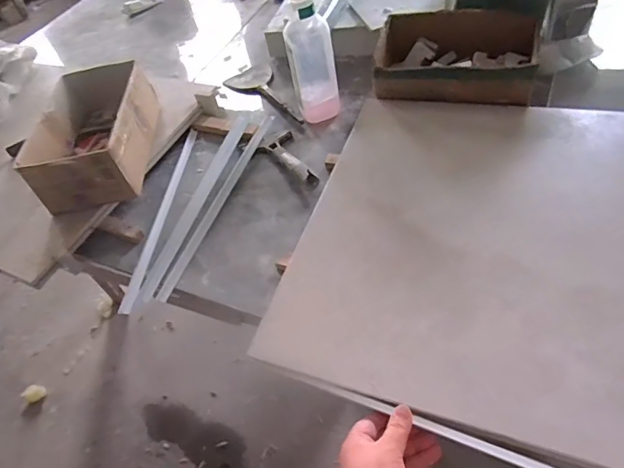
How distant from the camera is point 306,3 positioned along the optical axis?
74.9 centimetres

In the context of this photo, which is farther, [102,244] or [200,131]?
[200,131]

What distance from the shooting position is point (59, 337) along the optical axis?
1.692 metres

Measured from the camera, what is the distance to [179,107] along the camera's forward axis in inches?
37.22

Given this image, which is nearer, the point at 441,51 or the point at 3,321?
the point at 441,51

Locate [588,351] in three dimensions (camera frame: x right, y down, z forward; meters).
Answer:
(0.296, 0.126, 0.519)

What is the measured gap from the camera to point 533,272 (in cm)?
58.6

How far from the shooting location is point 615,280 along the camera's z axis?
56.1 centimetres

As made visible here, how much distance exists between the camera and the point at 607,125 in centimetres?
70.4

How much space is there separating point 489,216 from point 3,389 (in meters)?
1.721

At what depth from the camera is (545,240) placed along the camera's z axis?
611 millimetres

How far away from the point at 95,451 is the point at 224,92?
3.809 ft

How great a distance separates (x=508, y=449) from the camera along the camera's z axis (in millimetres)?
468

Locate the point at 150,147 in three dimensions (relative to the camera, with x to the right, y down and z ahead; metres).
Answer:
(-0.303, -0.162, 0.858)

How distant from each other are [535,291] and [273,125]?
21.48 inches

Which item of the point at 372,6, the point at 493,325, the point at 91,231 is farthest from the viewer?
the point at 372,6

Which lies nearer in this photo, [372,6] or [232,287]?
[232,287]

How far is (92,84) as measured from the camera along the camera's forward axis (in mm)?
896

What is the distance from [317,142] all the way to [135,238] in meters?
0.366

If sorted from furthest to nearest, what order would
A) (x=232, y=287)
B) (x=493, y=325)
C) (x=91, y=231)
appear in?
(x=91, y=231), (x=232, y=287), (x=493, y=325)

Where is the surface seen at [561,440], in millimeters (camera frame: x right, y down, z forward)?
(238, 198, 461)

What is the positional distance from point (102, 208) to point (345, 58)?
587mm

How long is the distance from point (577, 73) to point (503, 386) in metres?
0.629
